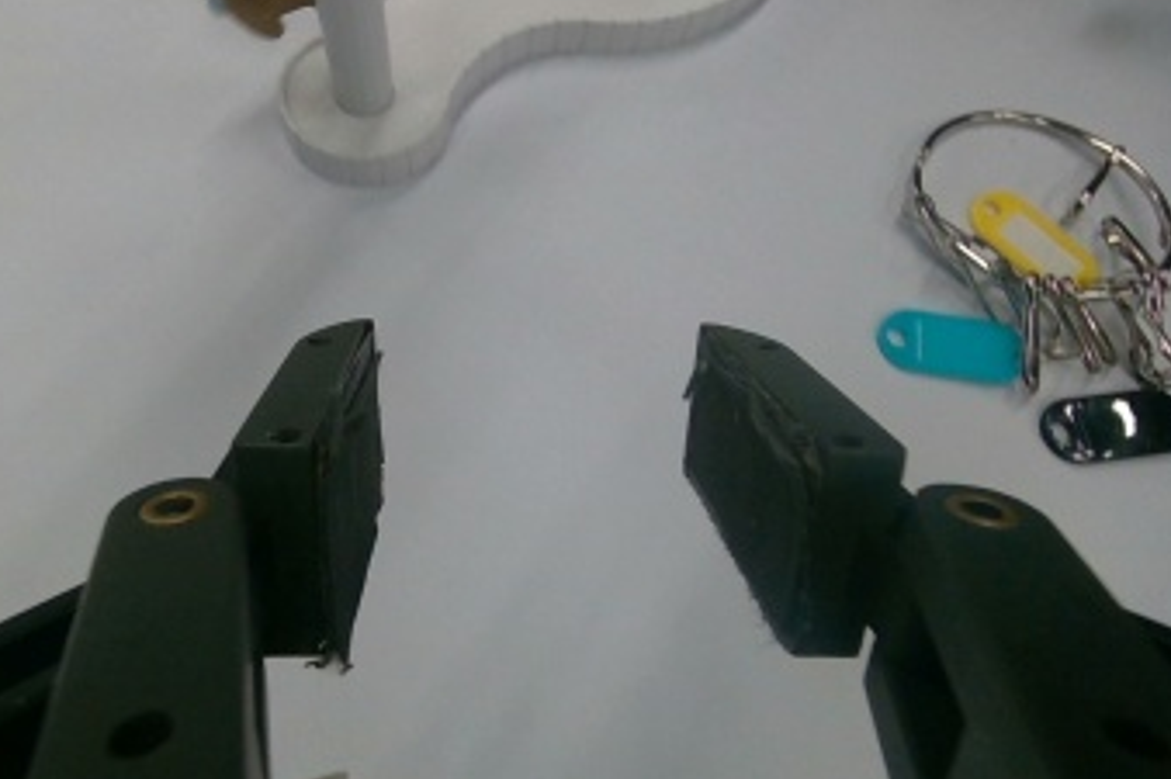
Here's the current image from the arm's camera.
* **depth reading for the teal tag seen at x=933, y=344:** 245 mm
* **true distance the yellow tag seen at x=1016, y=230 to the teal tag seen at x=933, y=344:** 59 mm
